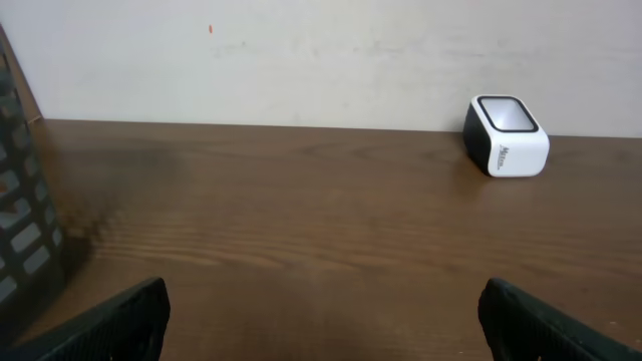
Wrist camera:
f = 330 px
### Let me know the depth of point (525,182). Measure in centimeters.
The depth is 46.9 cm.

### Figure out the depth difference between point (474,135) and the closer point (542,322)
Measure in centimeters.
It's 42.2 cm farther away.

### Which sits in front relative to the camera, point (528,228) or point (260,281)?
Point (260,281) is in front.

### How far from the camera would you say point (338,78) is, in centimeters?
54.8 cm from the camera.

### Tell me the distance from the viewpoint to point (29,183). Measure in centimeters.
That's 24.4 cm.

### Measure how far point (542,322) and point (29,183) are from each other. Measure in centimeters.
It comes to 32.2 cm.

